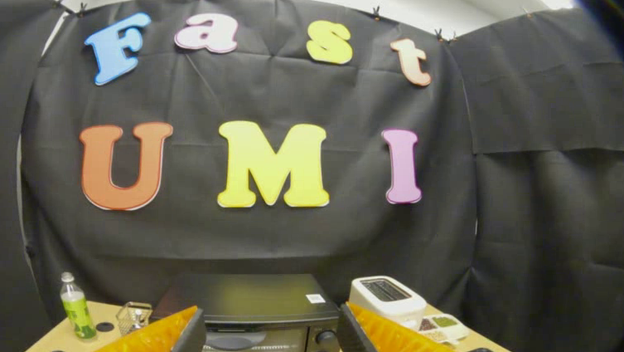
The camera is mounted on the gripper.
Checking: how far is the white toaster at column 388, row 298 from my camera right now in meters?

0.507 m

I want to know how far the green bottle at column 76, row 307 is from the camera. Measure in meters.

0.347 m

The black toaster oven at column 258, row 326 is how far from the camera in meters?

0.346 m

